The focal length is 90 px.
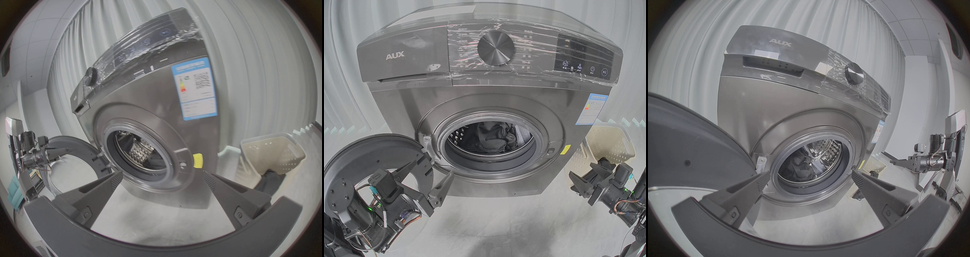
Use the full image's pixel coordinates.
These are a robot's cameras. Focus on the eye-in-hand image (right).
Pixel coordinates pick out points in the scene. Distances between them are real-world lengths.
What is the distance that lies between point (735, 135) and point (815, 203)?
489 millimetres

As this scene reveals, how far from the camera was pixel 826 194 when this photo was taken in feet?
1.238

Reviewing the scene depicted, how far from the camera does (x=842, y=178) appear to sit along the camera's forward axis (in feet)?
1.174

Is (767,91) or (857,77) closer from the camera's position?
(767,91)

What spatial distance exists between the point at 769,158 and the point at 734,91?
0.179 meters

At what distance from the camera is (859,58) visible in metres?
0.744

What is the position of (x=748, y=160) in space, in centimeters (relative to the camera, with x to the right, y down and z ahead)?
(-11.4, 6.1, 14.0)

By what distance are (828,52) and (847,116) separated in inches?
7.04

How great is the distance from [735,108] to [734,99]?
0.020m

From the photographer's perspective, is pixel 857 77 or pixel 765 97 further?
pixel 857 77

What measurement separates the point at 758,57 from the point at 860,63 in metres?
1.127

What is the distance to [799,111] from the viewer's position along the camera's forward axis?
18.6 centimetres

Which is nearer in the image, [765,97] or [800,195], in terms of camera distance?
[765,97]

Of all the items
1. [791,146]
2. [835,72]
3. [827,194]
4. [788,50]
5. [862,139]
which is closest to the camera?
[788,50]

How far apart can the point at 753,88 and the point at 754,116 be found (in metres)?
0.055

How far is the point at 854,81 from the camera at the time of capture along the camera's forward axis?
0.595ft

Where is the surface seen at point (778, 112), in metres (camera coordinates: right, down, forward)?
(-0.063, -0.032, 0.173)

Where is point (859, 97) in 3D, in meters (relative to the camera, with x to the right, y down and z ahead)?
(0.146, -0.088, 0.221)

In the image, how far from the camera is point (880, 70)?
910 mm

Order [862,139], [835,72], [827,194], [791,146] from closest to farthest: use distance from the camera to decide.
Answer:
[835,72] → [791,146] → [862,139] → [827,194]

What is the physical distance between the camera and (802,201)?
344 mm

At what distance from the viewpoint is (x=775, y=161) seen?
0.707 ft

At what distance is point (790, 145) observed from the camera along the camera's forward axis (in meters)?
0.216
